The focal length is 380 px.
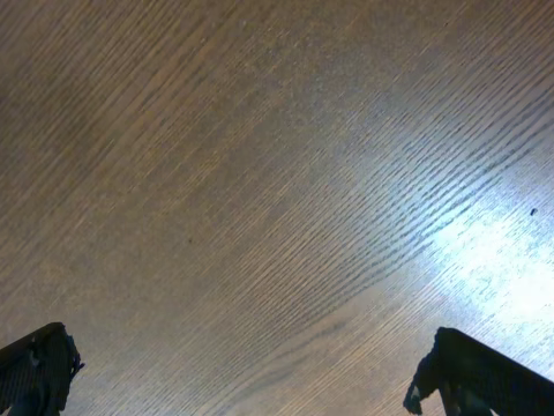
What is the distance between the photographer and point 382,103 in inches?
8.55

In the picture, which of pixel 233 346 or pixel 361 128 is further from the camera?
pixel 233 346

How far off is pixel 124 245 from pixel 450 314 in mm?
218

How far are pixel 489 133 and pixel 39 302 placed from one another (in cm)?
29.1

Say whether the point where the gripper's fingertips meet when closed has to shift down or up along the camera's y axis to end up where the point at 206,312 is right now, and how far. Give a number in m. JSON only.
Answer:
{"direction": "down", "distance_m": 0.032}

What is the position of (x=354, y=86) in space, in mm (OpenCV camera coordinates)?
(43, -68, 212)

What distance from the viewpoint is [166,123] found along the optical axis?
0.203 meters

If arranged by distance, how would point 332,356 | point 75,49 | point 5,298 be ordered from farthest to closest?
point 332,356
point 5,298
point 75,49

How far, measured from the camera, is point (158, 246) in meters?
0.220

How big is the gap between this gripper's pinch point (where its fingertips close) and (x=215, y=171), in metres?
0.134

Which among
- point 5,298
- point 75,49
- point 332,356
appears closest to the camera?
point 75,49

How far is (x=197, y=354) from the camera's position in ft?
0.794

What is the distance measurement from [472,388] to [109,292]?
0.666ft

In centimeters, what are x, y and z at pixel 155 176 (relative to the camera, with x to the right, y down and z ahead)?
(-7.0, -1.8, 20.9)

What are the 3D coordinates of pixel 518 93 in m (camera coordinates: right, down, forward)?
(0.141, -0.067, 0.227)

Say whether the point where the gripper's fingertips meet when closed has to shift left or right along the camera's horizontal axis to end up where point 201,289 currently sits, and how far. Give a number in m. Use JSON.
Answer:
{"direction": "left", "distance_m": 0.040}

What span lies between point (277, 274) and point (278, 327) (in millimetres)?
38

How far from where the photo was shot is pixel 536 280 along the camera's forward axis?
0.262m

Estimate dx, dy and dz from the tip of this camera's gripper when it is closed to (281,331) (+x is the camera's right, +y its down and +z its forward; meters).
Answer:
(0.009, 0.046, 0.151)

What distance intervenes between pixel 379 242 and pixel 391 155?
54 mm

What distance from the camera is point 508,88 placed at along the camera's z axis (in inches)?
8.88

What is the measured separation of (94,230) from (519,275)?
27.4 centimetres

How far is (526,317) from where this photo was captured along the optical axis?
26.9 centimetres

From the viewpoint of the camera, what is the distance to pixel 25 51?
0.603 feet

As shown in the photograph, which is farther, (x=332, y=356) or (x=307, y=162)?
(x=332, y=356)

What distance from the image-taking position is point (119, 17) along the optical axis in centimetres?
18.7
